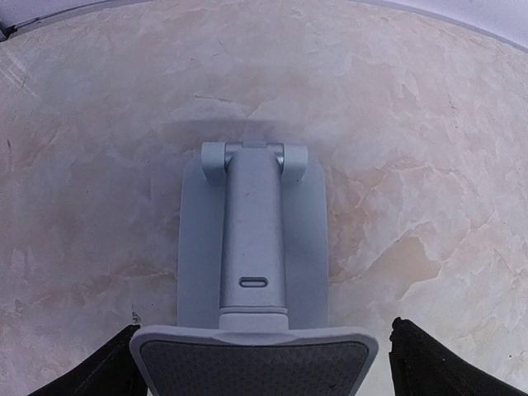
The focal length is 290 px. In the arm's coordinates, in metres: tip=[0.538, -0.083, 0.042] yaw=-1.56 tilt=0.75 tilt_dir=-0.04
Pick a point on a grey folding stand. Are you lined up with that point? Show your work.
Grey folding stand: pixel (253, 334)
Spot straight below the gripper: (268, 342)
Offset right in the image ≈ -0.006 m
Offset up in the image ≈ 0.009 m
Image right, in the arm's axes = (cos(yaw), sin(yaw)) = (cos(-1.56), sin(-1.56)) = (0.011, -1.000)
Image up, in the arm's axes = (-sin(yaw), cos(yaw)) = (1.000, 0.011)
Move = offset right * image right + offset up * image up = -0.006 * (0.011, -1.000) + 0.009 * (1.000, 0.011) = (0.009, 0.006) m
New position = tip + move = (0.538, -0.083) + (0.009, 0.006) = (0.547, -0.077) m
Distance to move = sqrt(0.009^2 + 0.006^2) = 0.011 m
Lined up (within 0.02 m)? 0.011 < 0.02, so yes
